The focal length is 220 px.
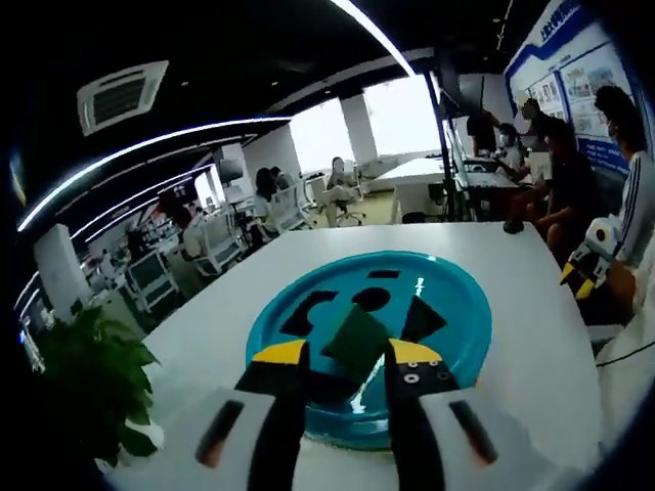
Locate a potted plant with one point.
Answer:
[92,378]

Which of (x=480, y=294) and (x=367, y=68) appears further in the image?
(x=367, y=68)

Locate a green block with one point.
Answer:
(356, 341)

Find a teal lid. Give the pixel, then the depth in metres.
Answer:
(465, 308), 0.137 metres

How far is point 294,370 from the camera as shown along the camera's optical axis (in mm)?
78

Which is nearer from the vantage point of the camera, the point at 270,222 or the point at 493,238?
the point at 493,238

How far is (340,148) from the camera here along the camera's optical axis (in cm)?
474.8

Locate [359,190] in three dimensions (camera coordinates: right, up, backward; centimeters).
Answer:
(28.4, 96.1, -348.6)

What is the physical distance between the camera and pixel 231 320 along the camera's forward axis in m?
0.53

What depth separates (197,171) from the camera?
4.99 metres

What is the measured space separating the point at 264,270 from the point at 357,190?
2827 mm

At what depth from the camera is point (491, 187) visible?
2.325ft

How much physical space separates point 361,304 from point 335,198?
9.824ft

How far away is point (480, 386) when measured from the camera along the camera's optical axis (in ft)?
0.71

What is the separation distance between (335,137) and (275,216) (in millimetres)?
3253

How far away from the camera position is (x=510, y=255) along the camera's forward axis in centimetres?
45.6

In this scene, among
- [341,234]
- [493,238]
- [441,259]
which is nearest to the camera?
[441,259]

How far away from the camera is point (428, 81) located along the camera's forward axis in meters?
0.73

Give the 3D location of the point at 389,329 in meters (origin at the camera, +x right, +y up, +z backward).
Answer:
(0.034, -0.060, -0.148)

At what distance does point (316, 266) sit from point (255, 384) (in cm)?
64.3
